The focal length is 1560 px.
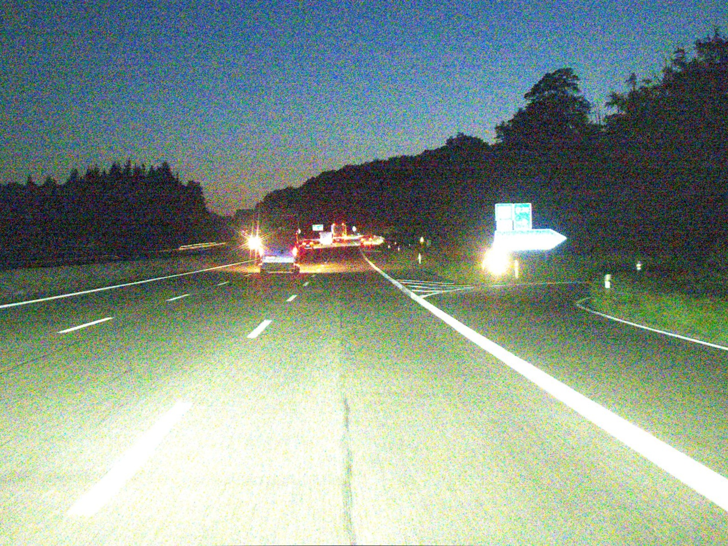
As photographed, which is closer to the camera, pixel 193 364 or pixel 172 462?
pixel 172 462

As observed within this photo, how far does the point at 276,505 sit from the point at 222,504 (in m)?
0.33

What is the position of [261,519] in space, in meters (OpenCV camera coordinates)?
(-0.58, 1.38, 8.75)

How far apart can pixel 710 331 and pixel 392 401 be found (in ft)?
46.6

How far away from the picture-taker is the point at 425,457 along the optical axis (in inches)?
449

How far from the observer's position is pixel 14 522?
8.69 m

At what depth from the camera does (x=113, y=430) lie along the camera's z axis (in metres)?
13.1

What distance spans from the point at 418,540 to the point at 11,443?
501 centimetres

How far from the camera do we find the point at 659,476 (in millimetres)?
10596

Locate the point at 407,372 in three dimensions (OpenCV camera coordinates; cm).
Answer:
(54, 122, 1925)

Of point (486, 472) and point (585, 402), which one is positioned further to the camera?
point (585, 402)

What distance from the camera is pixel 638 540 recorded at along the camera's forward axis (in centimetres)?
830

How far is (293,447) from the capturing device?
39.4 ft

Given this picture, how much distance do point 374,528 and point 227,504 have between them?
3.97 ft

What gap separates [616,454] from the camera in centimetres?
1182

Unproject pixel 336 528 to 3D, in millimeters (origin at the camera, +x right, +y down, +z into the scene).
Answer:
(-153, 1386, 8501)

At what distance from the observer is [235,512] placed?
9.05 meters

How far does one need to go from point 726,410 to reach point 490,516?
677 cm

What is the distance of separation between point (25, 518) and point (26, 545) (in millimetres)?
787

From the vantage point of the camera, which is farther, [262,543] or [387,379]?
[387,379]

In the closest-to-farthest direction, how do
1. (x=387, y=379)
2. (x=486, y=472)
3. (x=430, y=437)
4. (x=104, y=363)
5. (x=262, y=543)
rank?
(x=262, y=543), (x=486, y=472), (x=430, y=437), (x=387, y=379), (x=104, y=363)

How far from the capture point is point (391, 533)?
27.4 feet

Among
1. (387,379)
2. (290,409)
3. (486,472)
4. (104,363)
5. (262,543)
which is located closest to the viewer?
(262,543)
